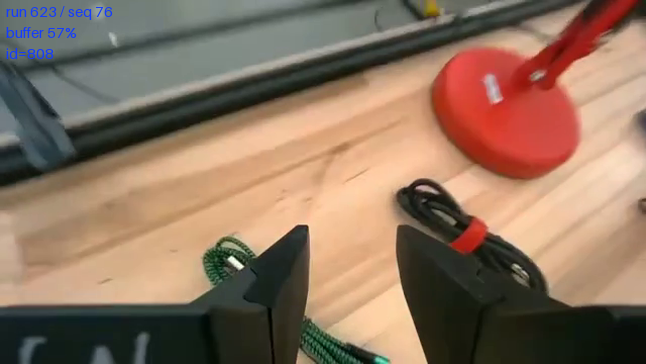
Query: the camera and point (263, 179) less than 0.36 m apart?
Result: Yes
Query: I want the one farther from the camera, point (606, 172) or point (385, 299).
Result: Point (606, 172)
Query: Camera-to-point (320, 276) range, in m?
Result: 0.233 m
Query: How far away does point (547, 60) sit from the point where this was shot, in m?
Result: 0.279 m
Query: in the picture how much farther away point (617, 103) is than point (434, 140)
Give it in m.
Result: 0.082 m
